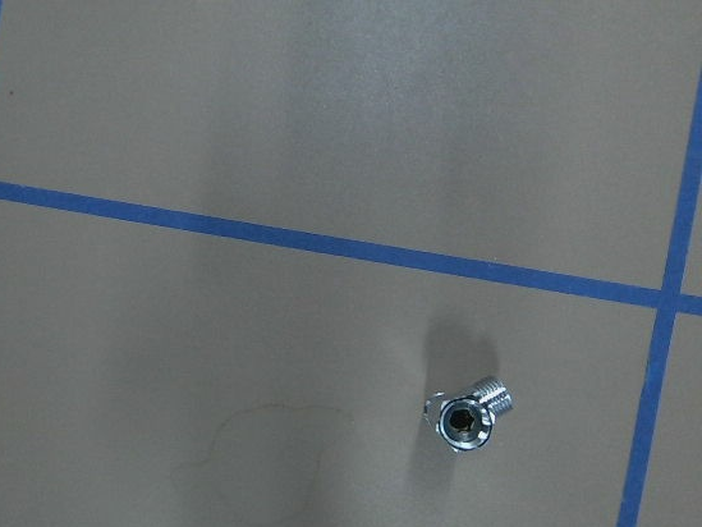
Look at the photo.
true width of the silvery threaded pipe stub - 26 millimetres
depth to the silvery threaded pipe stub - 280 millimetres
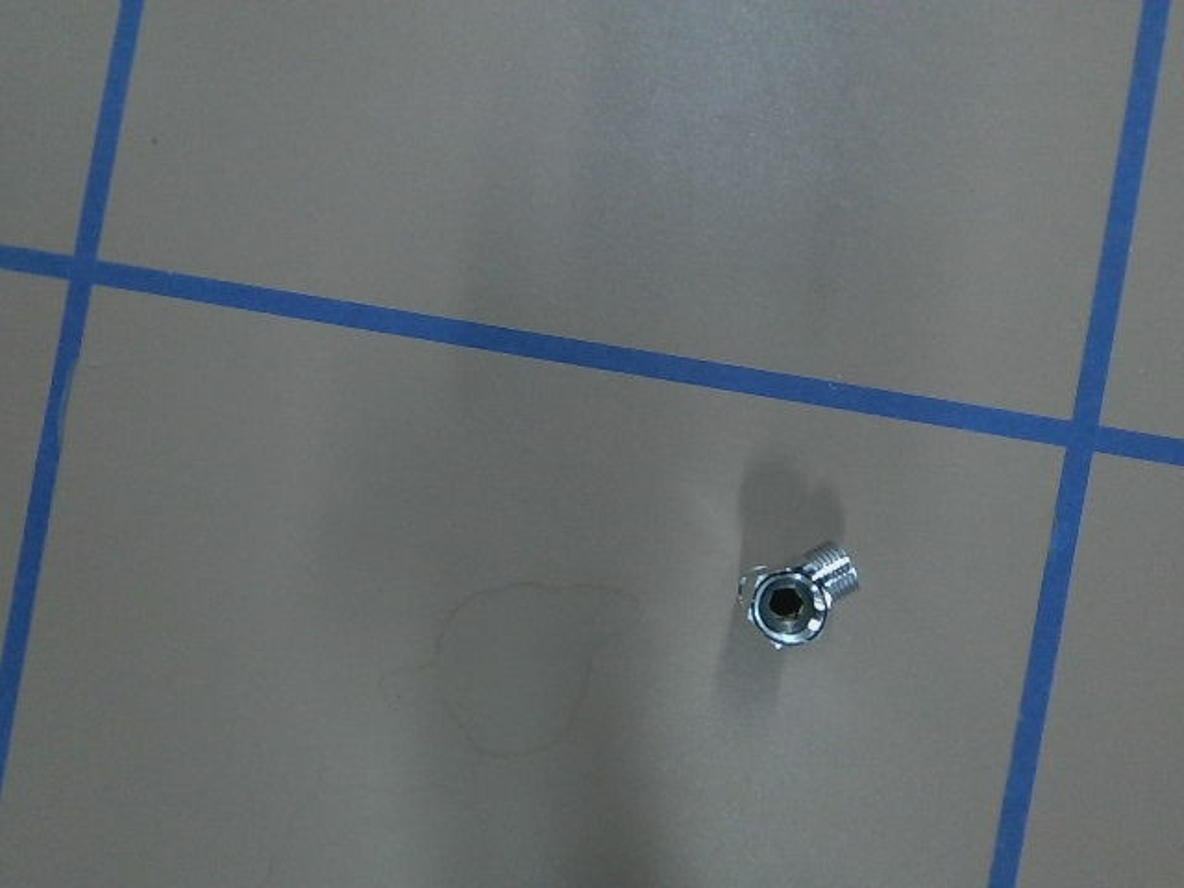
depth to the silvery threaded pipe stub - 287 millimetres
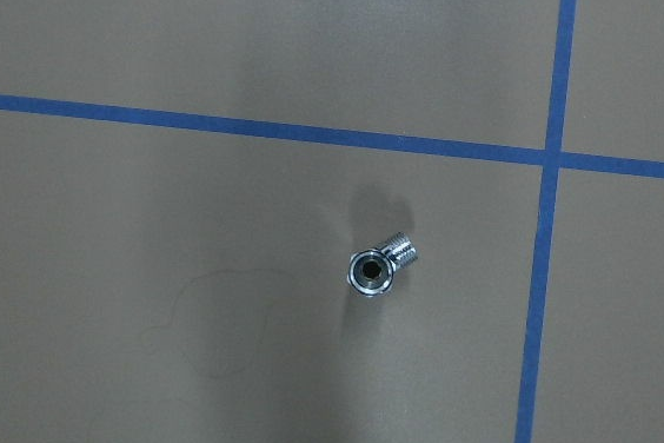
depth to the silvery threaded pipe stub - 302 millimetres
